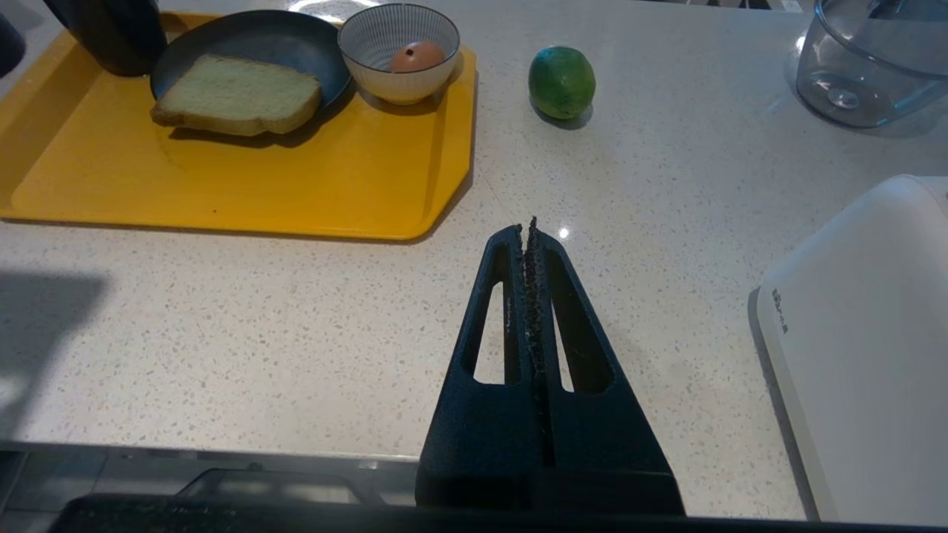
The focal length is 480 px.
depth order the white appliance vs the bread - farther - The bread.
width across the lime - 6.6cm.
